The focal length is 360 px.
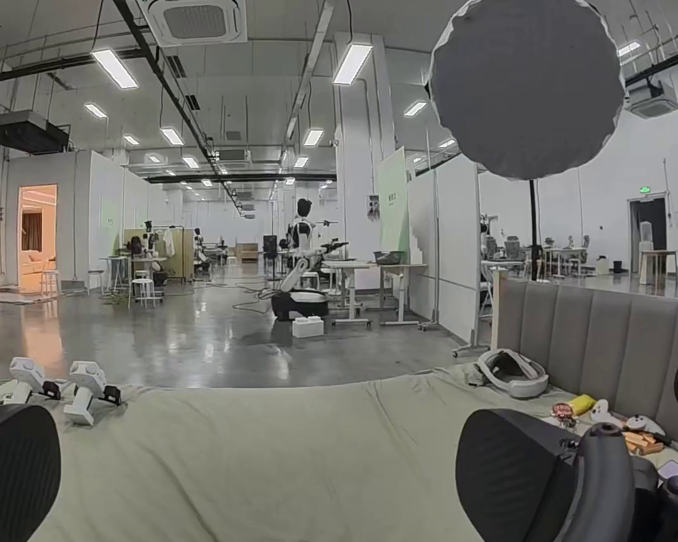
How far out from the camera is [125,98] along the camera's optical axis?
628.7 centimetres

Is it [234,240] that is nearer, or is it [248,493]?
[248,493]

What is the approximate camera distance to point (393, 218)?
4644 millimetres

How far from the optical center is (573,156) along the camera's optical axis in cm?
128.9

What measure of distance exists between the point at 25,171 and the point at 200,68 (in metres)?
4.618

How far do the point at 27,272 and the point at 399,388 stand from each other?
25.673 ft

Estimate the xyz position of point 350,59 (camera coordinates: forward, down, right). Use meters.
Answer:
(4.299, -2.828, 0.272)

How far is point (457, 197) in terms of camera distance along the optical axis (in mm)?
3396

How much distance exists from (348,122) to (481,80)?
5774 millimetres

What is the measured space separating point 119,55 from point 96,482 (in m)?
4.836

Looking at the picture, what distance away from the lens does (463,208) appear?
10.663 ft

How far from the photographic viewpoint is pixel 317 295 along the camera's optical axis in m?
4.532

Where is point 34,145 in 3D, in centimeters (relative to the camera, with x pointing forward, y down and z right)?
(505.3, -250.1, -604.8)

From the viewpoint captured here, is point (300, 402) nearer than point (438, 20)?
Yes

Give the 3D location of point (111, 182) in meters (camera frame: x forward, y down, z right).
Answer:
(6.517, -1.912, -4.917)

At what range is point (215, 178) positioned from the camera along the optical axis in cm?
751.8

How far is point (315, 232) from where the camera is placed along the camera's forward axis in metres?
4.710

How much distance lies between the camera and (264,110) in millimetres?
8020

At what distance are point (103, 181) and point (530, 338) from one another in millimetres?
7859

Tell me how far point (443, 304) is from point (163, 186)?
6.583 meters

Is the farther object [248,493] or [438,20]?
[438,20]

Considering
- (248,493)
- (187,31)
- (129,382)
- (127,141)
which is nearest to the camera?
(248,493)

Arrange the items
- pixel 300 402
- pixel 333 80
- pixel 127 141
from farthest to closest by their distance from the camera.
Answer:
pixel 127 141 > pixel 333 80 > pixel 300 402
